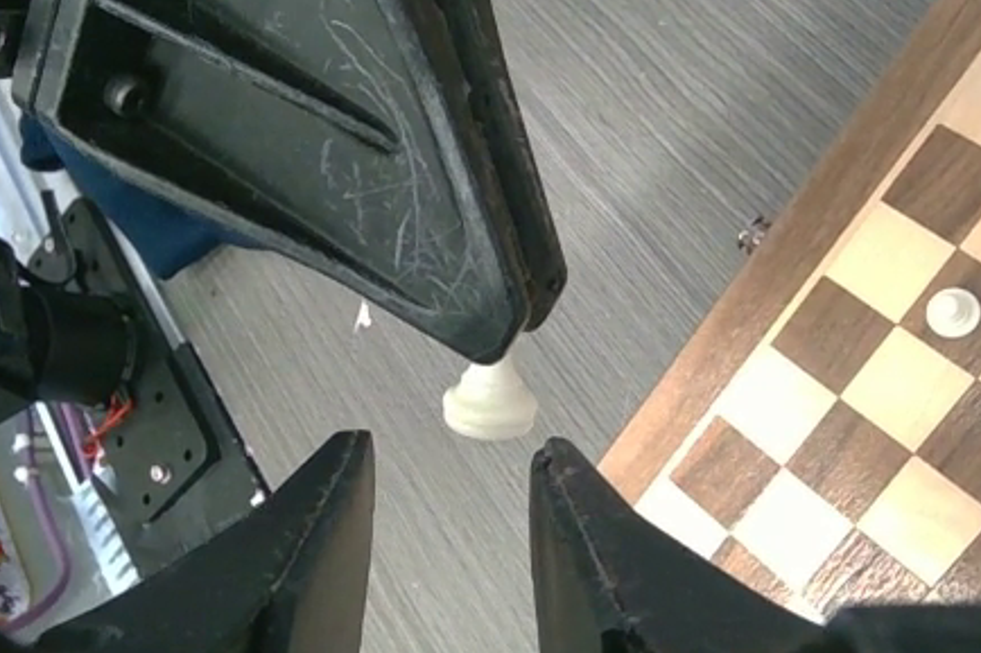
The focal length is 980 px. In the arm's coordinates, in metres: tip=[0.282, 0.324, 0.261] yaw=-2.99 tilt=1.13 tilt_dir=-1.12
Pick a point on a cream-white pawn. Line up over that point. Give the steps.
Cream-white pawn: at (487, 403)
Going straight down, the gripper lands at: (790, 477)
Offset right in the image ≈ -0.002 m
Offset up in the image ≈ 0.008 m
Image right, in the arm's axes = (cos(yaw), sin(yaw)) = (cos(-2.99), sin(-2.99)) = (-0.989, -0.151)
Image up, in the arm's axes = (-sin(yaw), cos(yaw)) = (0.151, -0.989)
Move = offset right × image right + offset up × image up = -0.002 × (-0.989, -0.151) + 0.008 × (0.151, -0.989) = (0.003, -0.008) m
Goal = tip + move = (0.282, 0.324) + (0.003, -0.008) = (0.285, 0.316) m
Length of the move = √(0.003² + (-0.008)²) = 0.009 m
Already lined up (within 0.02 m)? 0.009 < 0.02, so yes
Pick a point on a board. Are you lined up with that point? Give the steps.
Board: at (873, 459)
Going straight down, the gripper lands at: (790, 477)
Offset right in the image ≈ 0.028 m
Offset up in the image ≈ 0.006 m
Image right, in the arm's axes = (cos(yaw), sin(yaw)) = (cos(-2.99), sin(-2.99)) = (-0.989, -0.151)
Image up, in the arm's axes = (-sin(yaw), cos(yaw)) = (0.151, -0.989)
Move = offset right × image right + offset up × image up = 0.028 × (-0.989, -0.151) + 0.006 × (0.151, -0.989) = (-0.027, -0.010) m
Goal = tip + move = (0.282, 0.324) + (-0.027, -0.010) = (0.255, 0.314) m
Length of the move = √((-0.027)² + (-0.010)²) = 0.029 m
Lined up (within 0.02 m)? 0.029 ≥ 0.02, so no
